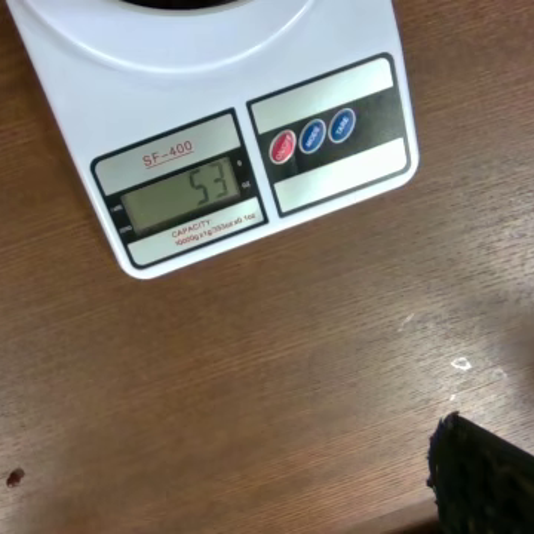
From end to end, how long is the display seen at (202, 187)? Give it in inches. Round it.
2 inches
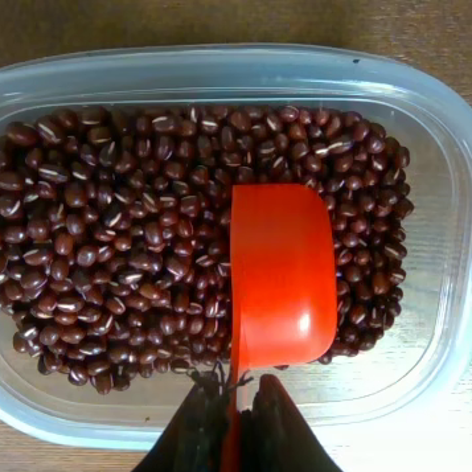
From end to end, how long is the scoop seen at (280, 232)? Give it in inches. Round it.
2 inches
